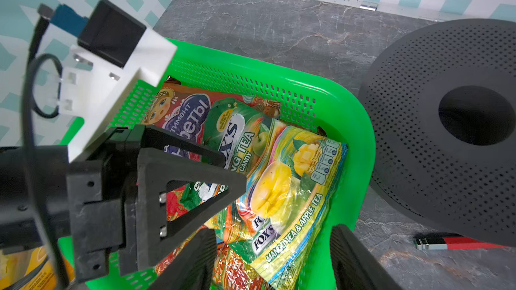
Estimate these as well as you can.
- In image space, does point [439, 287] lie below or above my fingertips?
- Below.
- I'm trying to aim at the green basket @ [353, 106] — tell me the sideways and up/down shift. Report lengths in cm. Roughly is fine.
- Right 7 centimetres, up 3 centimetres.
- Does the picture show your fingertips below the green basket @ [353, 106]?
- Yes.
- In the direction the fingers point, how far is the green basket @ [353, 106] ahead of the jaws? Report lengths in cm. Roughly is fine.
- ~11 centimetres.
